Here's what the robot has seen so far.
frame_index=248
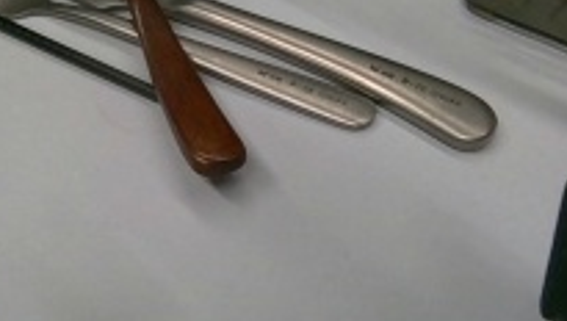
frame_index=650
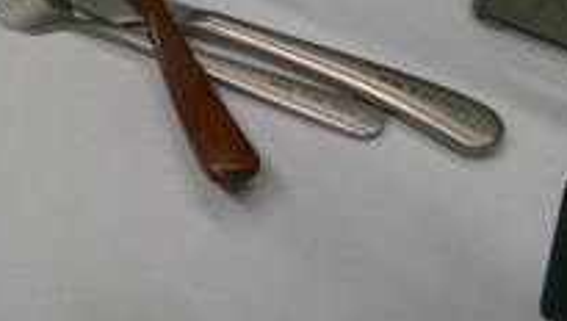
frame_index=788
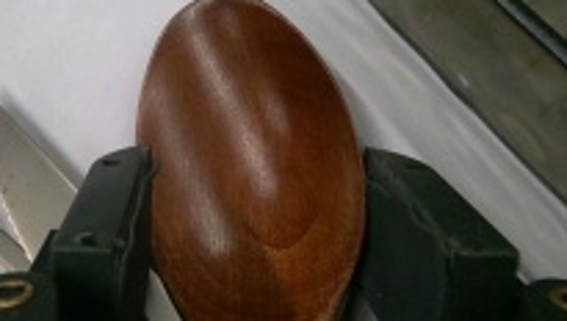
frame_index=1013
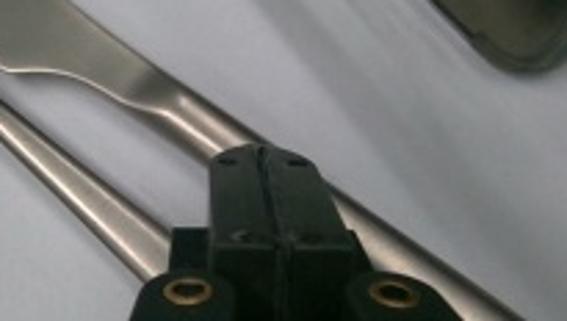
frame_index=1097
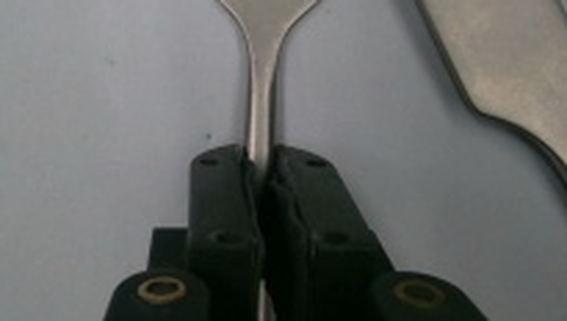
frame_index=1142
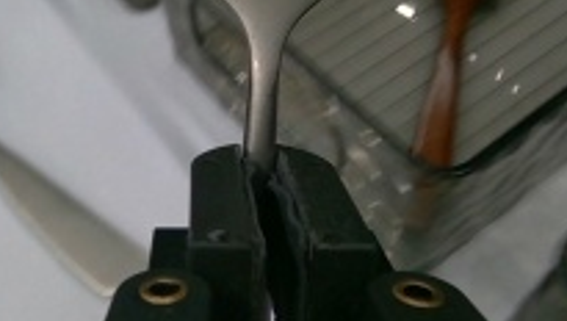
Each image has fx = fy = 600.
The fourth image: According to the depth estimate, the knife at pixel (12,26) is 11.9 centimetres from the camera.
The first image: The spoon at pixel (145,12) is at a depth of 19.6 centimetres.
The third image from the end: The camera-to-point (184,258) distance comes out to 8.1 centimetres.
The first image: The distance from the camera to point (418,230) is 15.5 centimetres.
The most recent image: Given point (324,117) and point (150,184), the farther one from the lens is point (150,184).
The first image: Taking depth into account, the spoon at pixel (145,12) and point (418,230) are 11.1 centimetres apart.
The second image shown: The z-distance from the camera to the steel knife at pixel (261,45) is 20.6 centimetres.
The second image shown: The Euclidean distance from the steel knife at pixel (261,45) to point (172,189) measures 6.3 centimetres.
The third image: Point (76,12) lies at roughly 13.9 centimetres from the camera.
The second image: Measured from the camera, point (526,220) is 16.1 centimetres away.
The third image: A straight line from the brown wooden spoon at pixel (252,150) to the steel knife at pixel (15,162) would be 5.7 centimetres long.
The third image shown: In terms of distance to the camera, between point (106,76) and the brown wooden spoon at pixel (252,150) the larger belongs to point (106,76).
